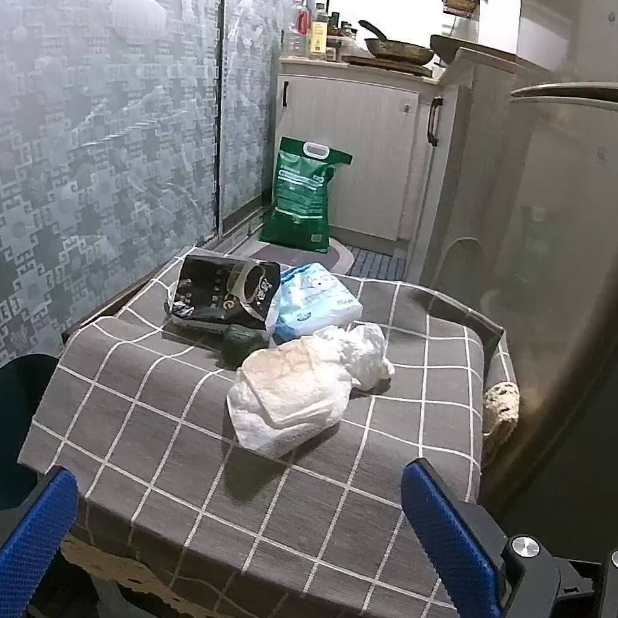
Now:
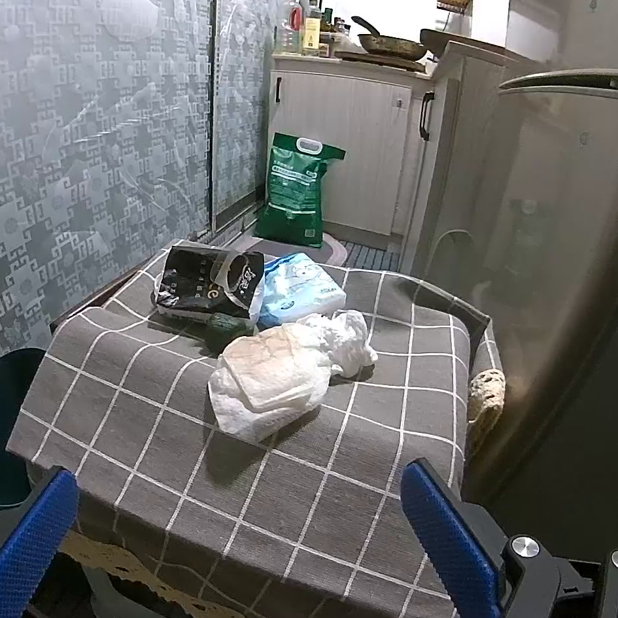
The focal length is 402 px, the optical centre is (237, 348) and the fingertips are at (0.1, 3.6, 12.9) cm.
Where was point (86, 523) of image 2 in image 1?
[100, 536]
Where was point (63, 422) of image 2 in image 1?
[77, 435]
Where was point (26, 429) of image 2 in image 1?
[39, 441]
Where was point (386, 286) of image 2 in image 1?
[402, 297]
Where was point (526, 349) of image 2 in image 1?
[540, 361]
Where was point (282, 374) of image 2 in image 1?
[303, 390]
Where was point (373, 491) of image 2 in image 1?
[392, 506]
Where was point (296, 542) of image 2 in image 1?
[316, 558]
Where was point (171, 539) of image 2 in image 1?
[187, 554]
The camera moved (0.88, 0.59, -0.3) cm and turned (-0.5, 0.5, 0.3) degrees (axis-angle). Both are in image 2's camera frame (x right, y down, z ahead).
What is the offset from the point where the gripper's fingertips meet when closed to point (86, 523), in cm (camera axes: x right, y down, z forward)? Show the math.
In image 1: (100, 536)
Lens distortion: too large to triangulate
Depth ≈ 23.5 cm
Right of the camera ≈ -10.0 cm
Down from the camera ≈ 11.6 cm
From the fingertips = (right, down, depth) - fingertips = (-10.0, 11.6, 23.5) - (0.1, 3.6, 12.9) = (-10.1, 8.0, 10.6) cm
If I closed now, would that point be between the fingertips? no
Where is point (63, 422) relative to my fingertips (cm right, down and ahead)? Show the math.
In image 1: (77, 435)
Lens distortion: too large to triangulate
Depth ≈ 23.2 cm
Right of the camera ≈ -10.9 cm
Down from the camera ≈ 4.7 cm
From the fingertips = (right, down, depth) - fingertips = (-10.9, 4.7, 23.2) - (0.1, 3.6, 12.9) = (-11.0, 1.1, 10.3) cm
If I closed now, would that point be between the fingertips? no
